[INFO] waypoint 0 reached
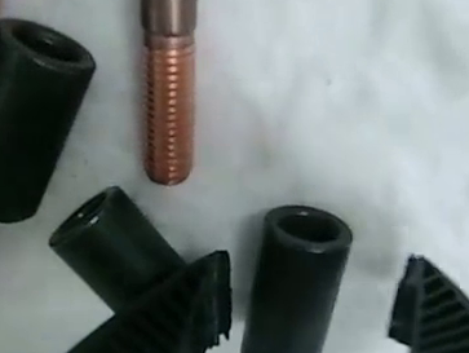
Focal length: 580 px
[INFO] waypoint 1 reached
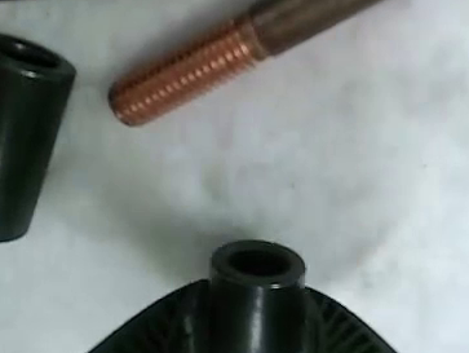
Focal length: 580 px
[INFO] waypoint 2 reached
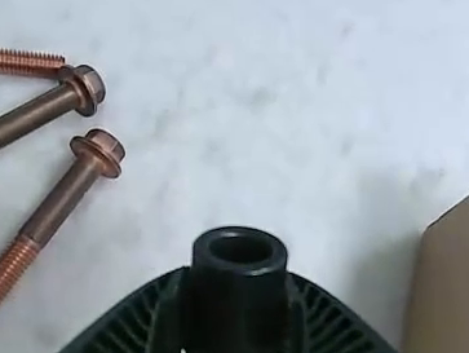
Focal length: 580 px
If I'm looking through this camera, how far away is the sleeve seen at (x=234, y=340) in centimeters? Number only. 12.1
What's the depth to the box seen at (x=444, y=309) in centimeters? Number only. 19.4
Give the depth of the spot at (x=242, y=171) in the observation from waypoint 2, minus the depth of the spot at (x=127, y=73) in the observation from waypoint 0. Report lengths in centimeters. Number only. 11.7
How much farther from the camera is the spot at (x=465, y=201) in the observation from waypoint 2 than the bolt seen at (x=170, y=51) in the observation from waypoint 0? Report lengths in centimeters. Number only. 10.0
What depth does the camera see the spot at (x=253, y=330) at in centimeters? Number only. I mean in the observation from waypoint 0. 13.5
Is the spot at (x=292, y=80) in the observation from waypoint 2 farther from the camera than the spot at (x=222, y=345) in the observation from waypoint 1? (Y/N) Y.
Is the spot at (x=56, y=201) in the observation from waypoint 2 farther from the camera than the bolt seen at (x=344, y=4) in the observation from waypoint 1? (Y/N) Y.
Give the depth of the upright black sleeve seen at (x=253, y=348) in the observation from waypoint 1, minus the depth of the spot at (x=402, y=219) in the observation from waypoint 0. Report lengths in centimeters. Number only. -2.1
